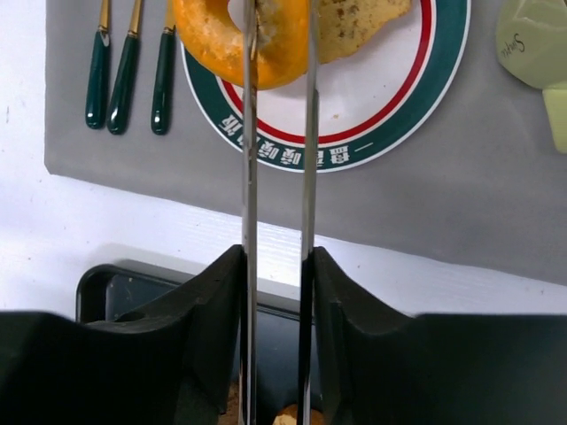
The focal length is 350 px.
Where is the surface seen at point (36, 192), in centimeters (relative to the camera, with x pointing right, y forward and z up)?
(-26.2, 35.3, 1.8)

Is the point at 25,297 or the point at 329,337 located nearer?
the point at 329,337

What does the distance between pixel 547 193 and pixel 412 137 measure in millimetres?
98

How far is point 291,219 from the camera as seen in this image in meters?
0.285

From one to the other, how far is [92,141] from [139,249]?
0.356 ft

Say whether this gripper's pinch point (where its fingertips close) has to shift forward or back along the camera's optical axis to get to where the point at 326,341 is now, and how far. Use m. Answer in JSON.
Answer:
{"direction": "back", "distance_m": 0.058}

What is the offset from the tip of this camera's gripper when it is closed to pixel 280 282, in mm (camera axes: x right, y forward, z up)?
(-4, 153, -44)

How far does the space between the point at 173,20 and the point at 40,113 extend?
0.172m

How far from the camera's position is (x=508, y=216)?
0.244 meters

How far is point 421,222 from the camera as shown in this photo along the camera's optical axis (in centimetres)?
25.9

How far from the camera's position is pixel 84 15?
298 millimetres

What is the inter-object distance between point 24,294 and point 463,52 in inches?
18.85

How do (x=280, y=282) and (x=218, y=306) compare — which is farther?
(x=280, y=282)

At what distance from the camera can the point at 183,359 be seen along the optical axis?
0.070m

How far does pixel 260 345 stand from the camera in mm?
315

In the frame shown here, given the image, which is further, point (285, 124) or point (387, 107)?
point (285, 124)

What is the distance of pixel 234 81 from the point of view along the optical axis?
0.211m

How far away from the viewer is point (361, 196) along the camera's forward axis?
266mm

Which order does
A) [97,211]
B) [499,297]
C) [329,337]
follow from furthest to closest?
1. [97,211]
2. [499,297]
3. [329,337]

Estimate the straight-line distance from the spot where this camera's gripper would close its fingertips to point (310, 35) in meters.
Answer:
0.123

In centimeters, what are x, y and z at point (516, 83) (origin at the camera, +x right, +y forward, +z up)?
(15.1, 23.0, 8.5)

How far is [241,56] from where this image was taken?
7.81 inches

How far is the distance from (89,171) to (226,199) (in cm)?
14.1

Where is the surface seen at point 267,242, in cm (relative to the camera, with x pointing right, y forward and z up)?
(-2.0, 30.0, -2.8)

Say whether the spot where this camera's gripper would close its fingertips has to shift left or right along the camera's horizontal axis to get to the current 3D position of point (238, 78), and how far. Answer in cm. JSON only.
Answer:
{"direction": "left", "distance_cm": 2.6}

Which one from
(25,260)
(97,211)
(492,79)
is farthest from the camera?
(25,260)

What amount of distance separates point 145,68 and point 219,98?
0.081 metres
